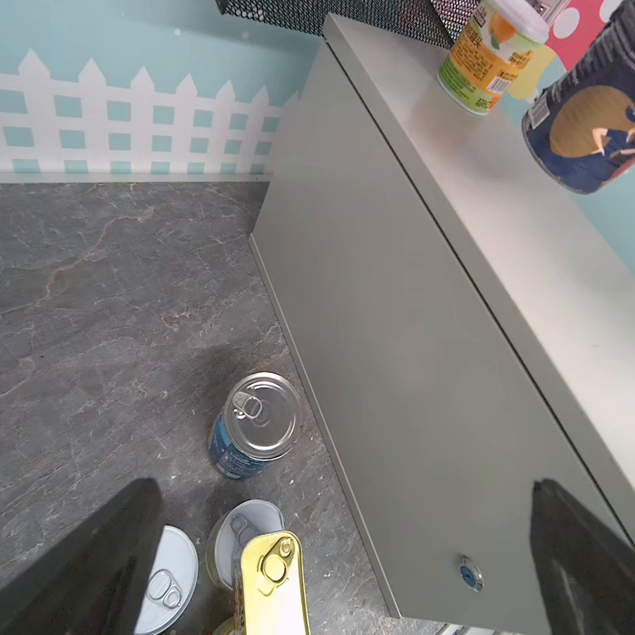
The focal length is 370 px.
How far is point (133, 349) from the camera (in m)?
0.470
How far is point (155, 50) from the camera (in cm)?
50.1
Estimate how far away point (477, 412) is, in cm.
30.1
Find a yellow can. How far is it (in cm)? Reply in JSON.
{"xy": [489, 54], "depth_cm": 36.8}
